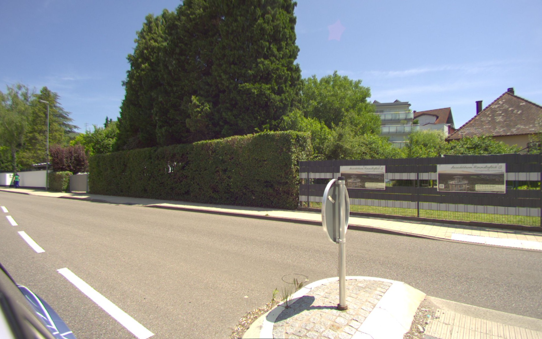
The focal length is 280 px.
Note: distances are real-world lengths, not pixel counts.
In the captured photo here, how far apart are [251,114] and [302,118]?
2.40 meters

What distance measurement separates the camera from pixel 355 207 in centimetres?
952

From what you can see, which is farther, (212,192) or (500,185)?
(212,192)

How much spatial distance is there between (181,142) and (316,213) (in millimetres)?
10060

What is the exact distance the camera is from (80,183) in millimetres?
23355

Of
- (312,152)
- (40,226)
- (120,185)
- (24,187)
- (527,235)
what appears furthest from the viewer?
(24,187)

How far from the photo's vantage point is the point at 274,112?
43.8 feet

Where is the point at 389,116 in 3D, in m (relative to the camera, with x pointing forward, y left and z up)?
(51.83, -22.65, 9.33)

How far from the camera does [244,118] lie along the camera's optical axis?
42.9 feet

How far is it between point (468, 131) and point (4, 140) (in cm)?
5712

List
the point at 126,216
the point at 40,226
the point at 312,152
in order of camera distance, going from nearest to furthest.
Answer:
the point at 40,226
the point at 126,216
the point at 312,152

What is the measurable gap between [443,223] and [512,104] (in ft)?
85.0

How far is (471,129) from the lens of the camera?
25424 mm

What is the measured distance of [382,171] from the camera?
8395 millimetres

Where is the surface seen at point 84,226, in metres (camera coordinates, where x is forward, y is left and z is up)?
(8.15, 5.29, -1.62)

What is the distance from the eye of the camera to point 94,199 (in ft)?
53.1

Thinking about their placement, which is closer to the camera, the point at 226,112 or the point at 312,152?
the point at 312,152

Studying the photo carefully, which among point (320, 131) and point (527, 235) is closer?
point (527, 235)

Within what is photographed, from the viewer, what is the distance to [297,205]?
10170 millimetres

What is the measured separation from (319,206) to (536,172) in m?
5.72

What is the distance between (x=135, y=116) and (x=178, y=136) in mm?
5103

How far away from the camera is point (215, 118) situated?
13.8 metres

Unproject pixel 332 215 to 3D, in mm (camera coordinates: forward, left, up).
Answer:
(8719, -2038, -1419)
